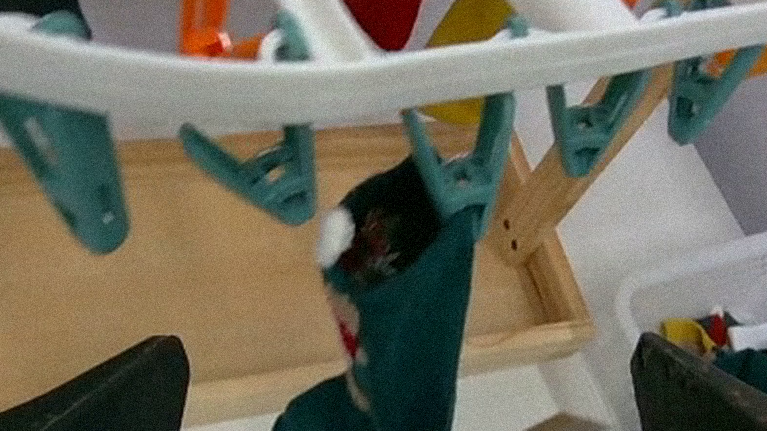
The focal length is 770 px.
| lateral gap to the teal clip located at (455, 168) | 16 mm right |
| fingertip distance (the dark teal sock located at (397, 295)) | 89 mm |
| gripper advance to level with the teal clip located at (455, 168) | 90 mm |
